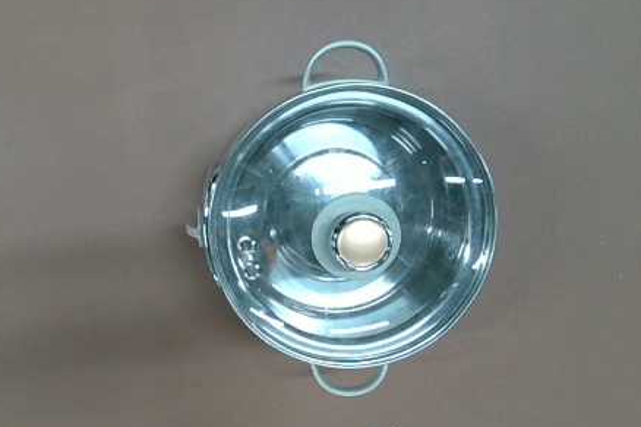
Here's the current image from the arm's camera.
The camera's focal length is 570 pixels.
will need to grip the pot at pixel 346,228, how wide is it
A rough figure will do.
around 25 centimeters
What's the range from the camera to the pot at pixel 346,228? A rough figure will do.
around 43 centimeters
